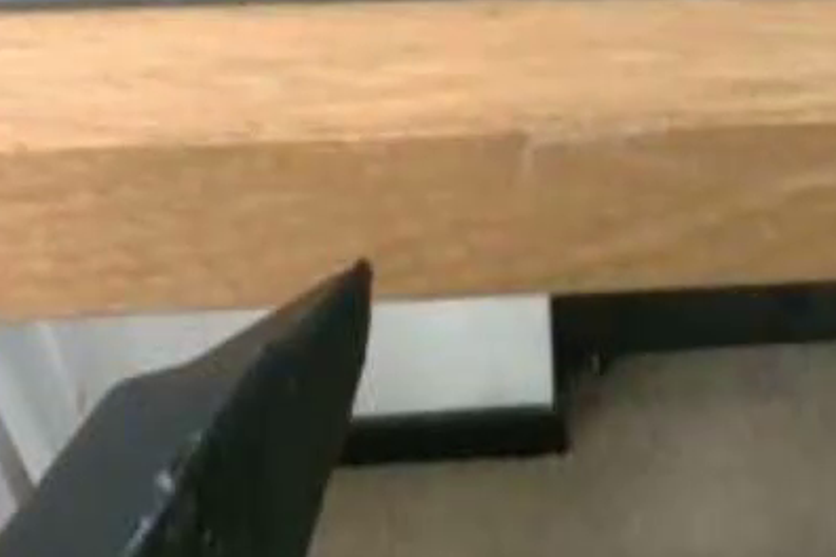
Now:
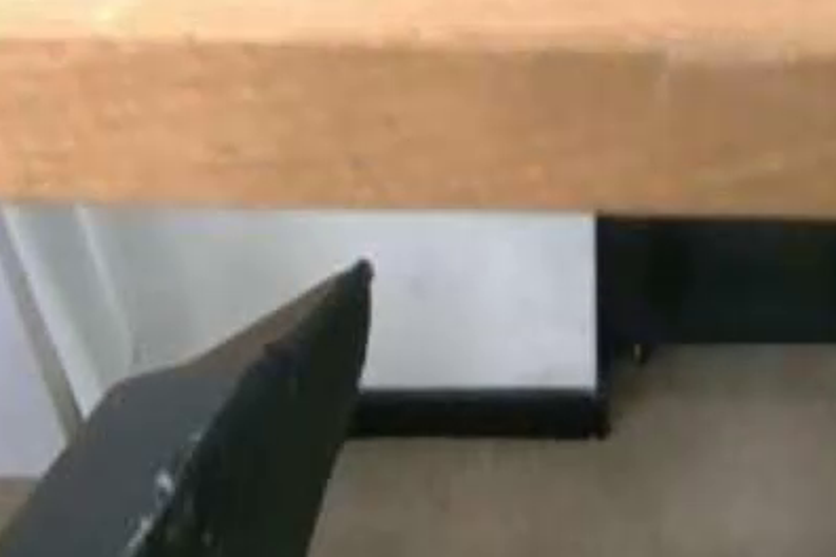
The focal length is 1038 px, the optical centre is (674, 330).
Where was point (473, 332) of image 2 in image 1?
[429, 353]
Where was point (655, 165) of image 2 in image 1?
[525, 246]
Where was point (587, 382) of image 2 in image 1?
[546, 399]
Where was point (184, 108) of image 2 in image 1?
[18, 219]
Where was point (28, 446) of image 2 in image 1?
out of view
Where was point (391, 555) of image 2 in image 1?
out of view
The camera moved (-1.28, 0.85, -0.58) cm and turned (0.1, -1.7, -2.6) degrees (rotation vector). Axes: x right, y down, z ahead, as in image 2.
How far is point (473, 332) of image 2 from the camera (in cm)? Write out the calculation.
Same point in image 1: (429, 353)
Lens distortion: small
With the camera's turn undone = (429, 353) rotated by (-0.1, 1.7, 2.6) degrees = (460, 344)
Disparity in x = 460 − 473 = -13 px
Pixels from centre = 460 − 674 = -214 px
Depth = (focal length × move right − pixels from centre × move ahead) / disparity = (1038 × (-1.28) − (-214) × (-0.58)) / (-13) = (-1328.64 − 124.12) / (-13) = -1452.76 / (-13) = 111.8 cm
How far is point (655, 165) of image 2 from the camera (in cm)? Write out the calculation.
Same point in image 1: (525, 246)
Lens distortion: small, but non-square pixels can throw off triangulation
Depth by eye ≈ 14.6 cm
